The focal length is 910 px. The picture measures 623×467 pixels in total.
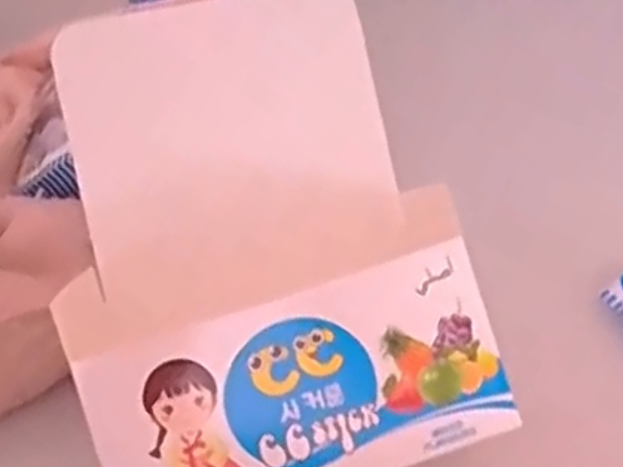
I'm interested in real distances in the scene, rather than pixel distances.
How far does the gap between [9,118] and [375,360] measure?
250 mm

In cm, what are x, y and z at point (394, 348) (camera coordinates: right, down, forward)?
(2.8, 3.9, 30.9)

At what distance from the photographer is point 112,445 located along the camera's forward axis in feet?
0.97

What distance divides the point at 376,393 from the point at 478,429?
39 millimetres

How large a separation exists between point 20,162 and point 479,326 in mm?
254

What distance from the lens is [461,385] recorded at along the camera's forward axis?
31.4 cm

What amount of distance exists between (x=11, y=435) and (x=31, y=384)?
0.03m

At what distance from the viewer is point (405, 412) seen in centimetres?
31.2

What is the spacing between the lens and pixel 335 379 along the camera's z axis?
1.004 ft

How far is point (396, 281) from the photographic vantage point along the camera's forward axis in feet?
1.01

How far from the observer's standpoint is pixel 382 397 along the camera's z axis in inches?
12.17

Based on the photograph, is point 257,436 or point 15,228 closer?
point 257,436

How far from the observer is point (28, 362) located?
0.39 metres

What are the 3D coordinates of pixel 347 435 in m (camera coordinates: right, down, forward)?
(0.012, 0.067, 0.308)

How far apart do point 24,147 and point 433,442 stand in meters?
0.26

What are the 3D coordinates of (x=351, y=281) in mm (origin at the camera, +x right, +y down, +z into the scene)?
(14, 16, 307)

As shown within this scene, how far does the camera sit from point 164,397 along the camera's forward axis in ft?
0.97

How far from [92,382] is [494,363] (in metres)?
0.14

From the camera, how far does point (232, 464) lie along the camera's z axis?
0.30 m
